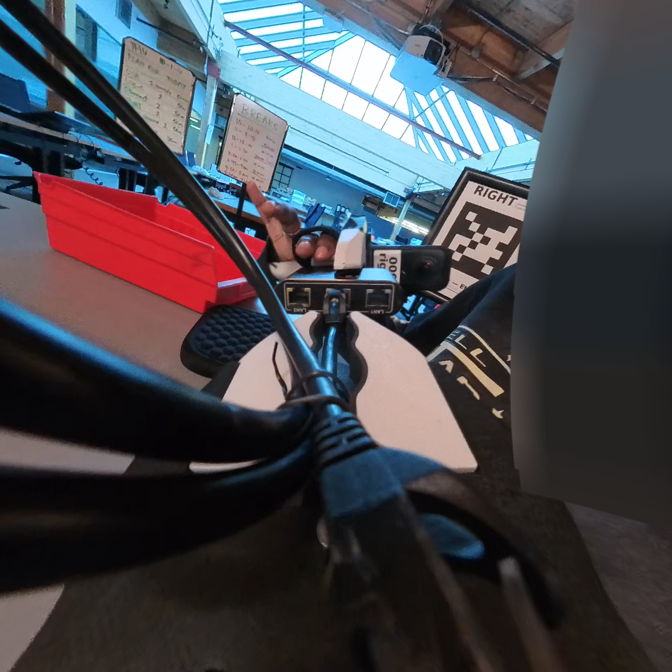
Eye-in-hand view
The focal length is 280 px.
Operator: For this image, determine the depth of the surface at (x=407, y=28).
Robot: 316.9 centimetres
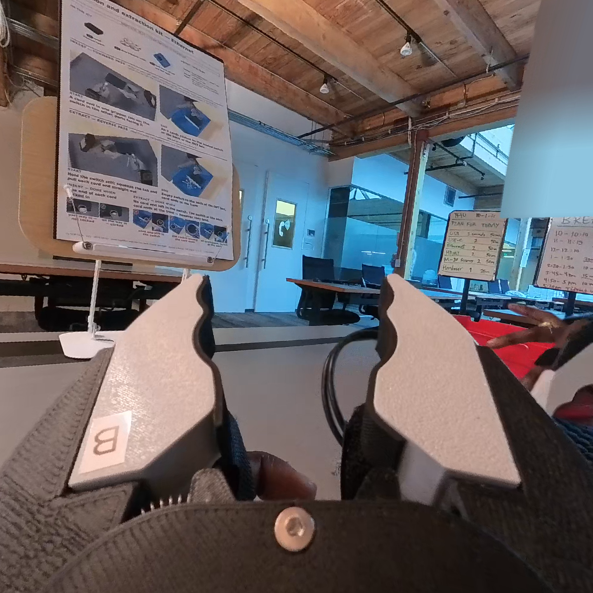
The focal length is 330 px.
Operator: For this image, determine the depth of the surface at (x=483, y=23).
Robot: 318.1 centimetres
